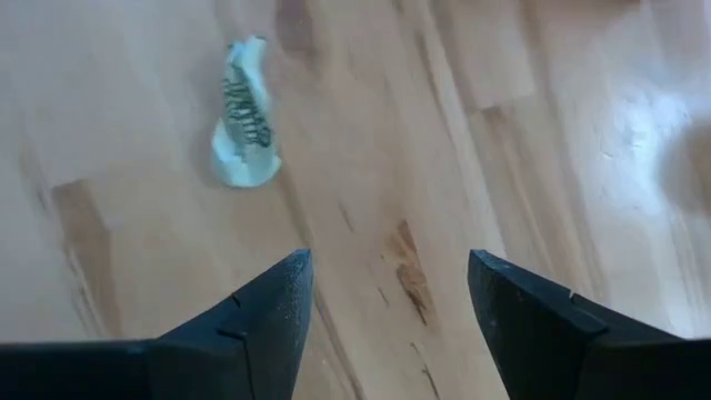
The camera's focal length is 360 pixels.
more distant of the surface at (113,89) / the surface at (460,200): The surface at (460,200).
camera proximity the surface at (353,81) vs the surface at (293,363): The surface at (293,363).
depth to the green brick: No green brick visible.
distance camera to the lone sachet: 147 millimeters.
